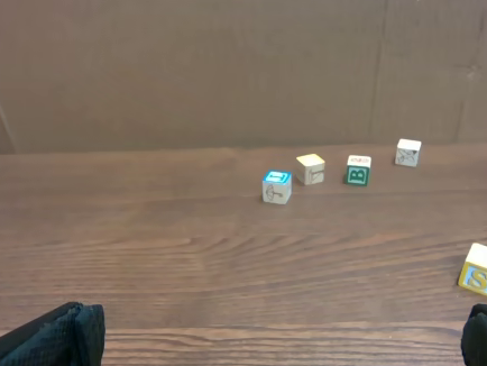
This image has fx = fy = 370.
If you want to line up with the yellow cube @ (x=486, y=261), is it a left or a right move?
right
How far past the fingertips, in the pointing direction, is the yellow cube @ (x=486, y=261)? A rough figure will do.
19 cm
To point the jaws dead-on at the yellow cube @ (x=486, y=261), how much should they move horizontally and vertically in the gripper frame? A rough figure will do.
19 cm to the right and 12 cm down
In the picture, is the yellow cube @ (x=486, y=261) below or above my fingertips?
above
